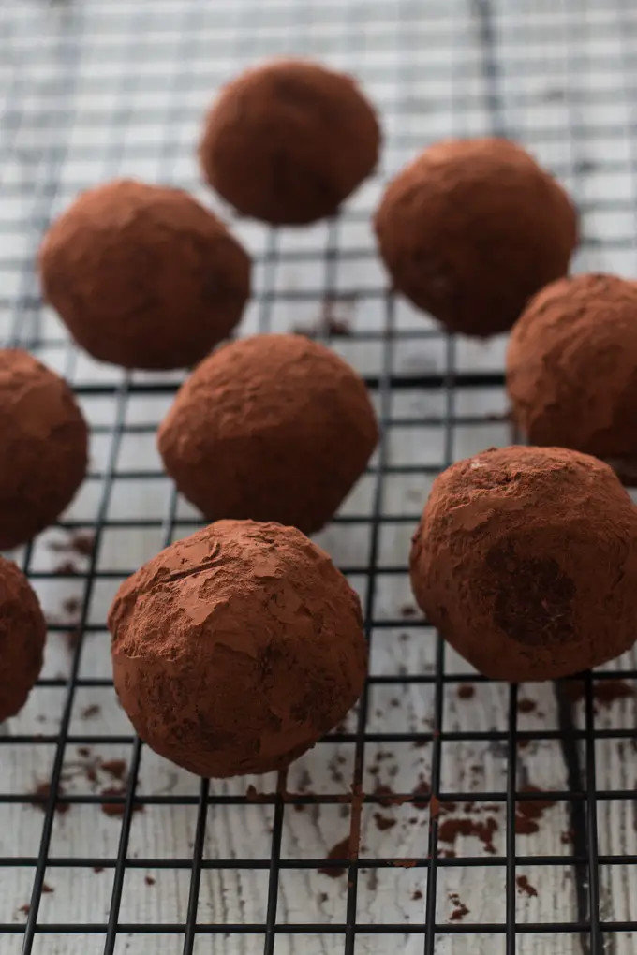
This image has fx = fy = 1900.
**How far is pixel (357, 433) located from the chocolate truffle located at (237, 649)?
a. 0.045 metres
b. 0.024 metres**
a. 0.045 metres

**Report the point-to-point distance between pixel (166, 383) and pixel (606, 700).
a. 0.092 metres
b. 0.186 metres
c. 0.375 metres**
a. 0.092 metres

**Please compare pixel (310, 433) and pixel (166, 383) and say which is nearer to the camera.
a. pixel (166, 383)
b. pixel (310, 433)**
b. pixel (310, 433)

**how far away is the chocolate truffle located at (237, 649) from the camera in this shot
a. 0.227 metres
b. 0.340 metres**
a. 0.227 metres

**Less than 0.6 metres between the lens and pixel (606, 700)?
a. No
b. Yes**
b. Yes

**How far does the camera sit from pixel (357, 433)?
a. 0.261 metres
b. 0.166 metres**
a. 0.261 metres

